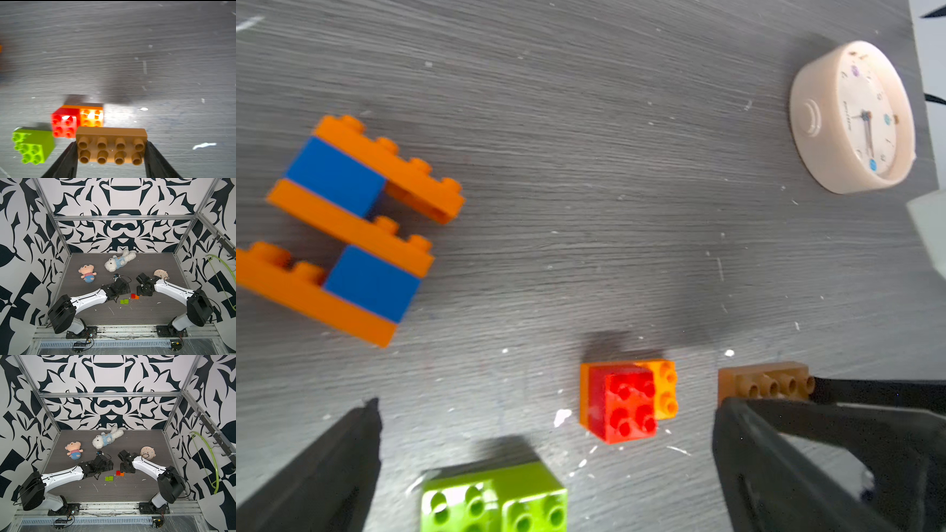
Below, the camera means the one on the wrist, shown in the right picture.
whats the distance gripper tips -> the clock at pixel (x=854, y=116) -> approx. 39.3 cm
